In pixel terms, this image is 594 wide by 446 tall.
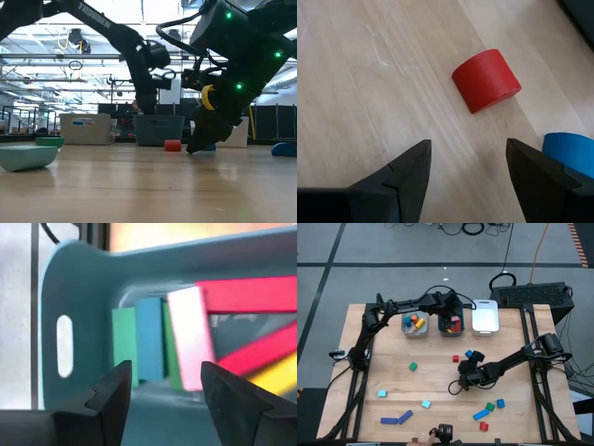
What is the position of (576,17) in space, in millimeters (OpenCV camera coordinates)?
(124, -89, 184)

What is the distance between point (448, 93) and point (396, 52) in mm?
41

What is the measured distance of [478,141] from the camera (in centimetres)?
12.0

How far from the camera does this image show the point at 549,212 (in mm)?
66

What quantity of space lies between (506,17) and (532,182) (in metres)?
0.140

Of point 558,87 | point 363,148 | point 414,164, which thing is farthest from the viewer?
point 558,87

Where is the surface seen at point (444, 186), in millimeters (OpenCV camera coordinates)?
(0, 39, 105)

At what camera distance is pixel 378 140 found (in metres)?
0.104

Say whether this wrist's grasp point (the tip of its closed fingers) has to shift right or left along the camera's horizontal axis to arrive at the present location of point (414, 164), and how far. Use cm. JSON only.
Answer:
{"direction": "left", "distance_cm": 2.5}

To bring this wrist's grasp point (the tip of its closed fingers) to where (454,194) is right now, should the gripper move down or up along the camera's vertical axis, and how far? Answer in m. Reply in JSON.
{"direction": "down", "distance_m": 0.025}

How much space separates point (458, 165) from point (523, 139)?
4.9 cm

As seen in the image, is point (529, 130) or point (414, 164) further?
point (529, 130)

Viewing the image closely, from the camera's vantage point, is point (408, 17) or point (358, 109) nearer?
point (358, 109)

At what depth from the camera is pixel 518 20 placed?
6.67 inches

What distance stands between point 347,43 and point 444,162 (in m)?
0.089

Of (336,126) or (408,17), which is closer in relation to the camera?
(336,126)

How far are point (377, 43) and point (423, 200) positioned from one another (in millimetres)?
94

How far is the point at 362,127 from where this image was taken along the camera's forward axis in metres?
0.104

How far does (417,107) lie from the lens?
116mm

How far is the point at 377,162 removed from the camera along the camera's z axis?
100mm

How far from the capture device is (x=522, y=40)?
16.2 centimetres

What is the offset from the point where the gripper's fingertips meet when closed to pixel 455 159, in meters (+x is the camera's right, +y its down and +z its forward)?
(-0.008, 0.008, 0.003)

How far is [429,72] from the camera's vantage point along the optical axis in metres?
0.126

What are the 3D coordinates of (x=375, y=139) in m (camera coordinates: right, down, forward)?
(-0.036, 0.014, 0.104)

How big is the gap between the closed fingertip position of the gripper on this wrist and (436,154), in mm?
19

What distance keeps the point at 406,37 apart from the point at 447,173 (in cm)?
8.9

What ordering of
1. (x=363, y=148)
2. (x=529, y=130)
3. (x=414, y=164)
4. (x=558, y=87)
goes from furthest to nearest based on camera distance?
(x=558, y=87) > (x=529, y=130) > (x=363, y=148) > (x=414, y=164)
